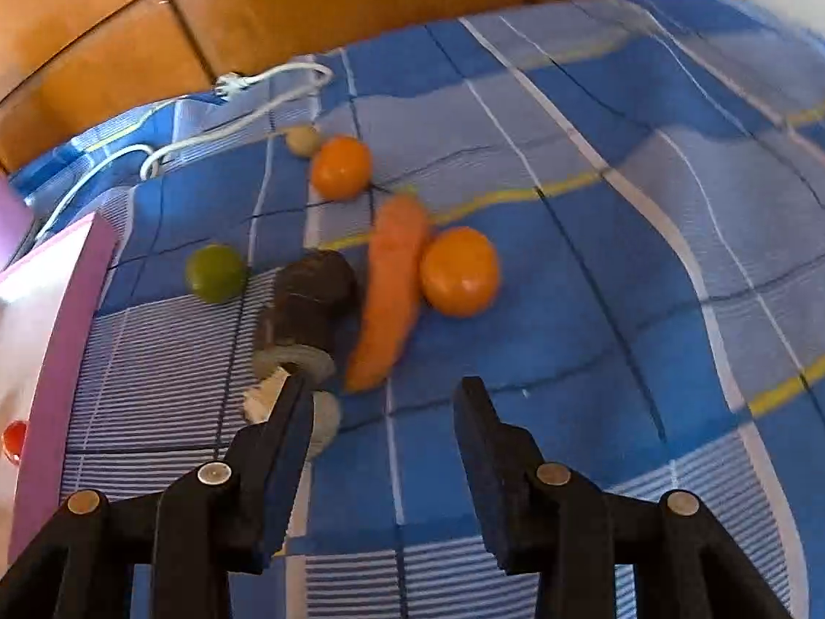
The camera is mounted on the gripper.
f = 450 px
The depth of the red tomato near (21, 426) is 0.182m.
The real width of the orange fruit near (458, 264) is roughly 0.033m.
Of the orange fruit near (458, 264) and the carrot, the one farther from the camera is the carrot.
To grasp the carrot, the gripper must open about 0.024m.
